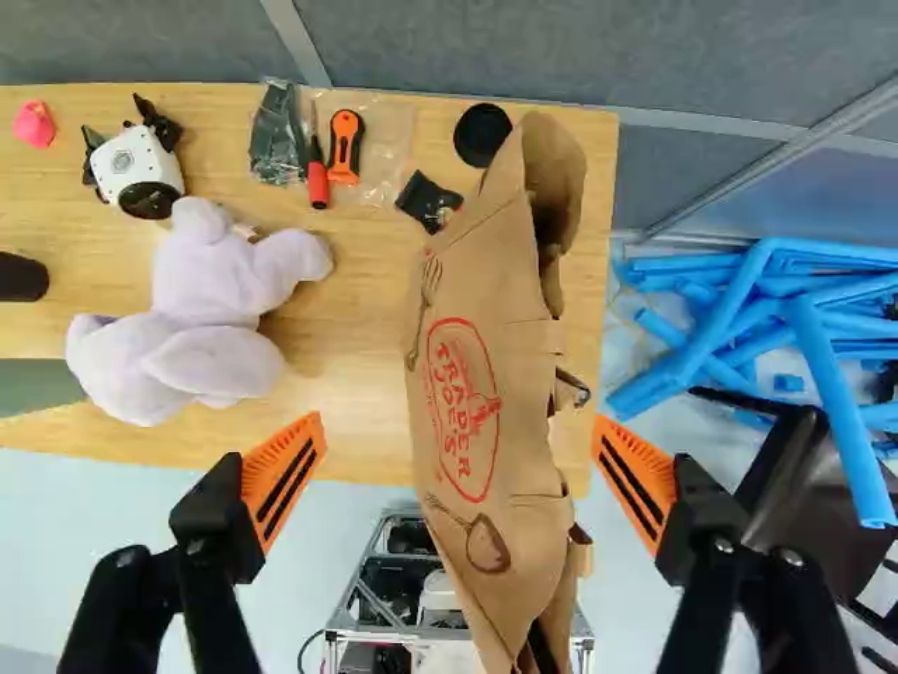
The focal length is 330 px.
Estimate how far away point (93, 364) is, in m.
0.318
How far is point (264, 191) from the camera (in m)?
0.505
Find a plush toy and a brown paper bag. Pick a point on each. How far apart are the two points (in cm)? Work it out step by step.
Plush toy: at (194, 347), depth ≈ 35.5 cm
Brown paper bag: at (481, 343), depth ≈ 27.9 cm
Offset across the image ≈ 30.5 cm
Depth offset = 35.5 - 27.9 = 7.6 cm
Straight-line distance = √(offset across the image² + depth offset²) = √(30.5² + 7.6²) = 31.4 cm
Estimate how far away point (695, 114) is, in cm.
55.7
